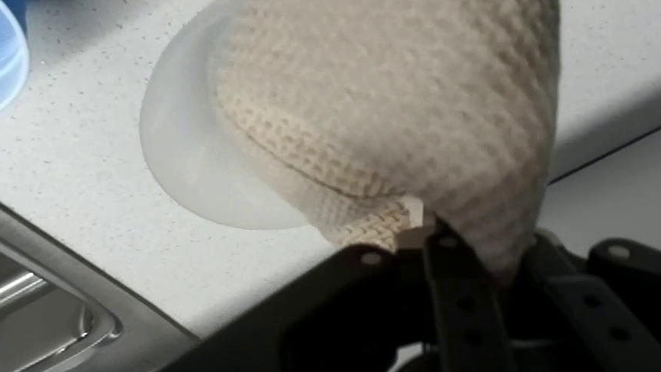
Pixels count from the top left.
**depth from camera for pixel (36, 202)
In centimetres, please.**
approx. 50.3 centimetres

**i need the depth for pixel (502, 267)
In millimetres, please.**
approx. 123 millimetres

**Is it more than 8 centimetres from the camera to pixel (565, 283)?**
yes

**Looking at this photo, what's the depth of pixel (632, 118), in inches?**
approx. 23.6 inches

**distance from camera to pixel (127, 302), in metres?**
approx. 0.621 metres

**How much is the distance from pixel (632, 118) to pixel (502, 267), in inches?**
approx. 22.4 inches

